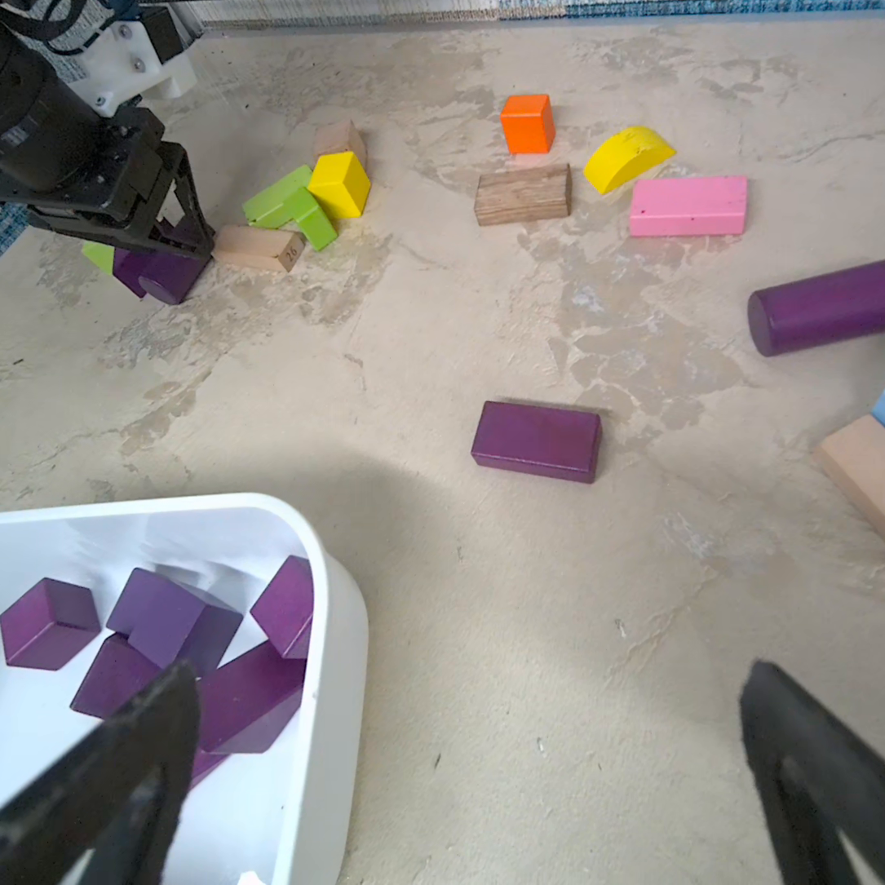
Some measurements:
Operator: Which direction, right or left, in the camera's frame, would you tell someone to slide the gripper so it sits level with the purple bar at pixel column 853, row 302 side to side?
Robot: right
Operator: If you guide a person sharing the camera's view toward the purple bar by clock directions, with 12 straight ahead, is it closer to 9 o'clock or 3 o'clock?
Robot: 3 o'clock
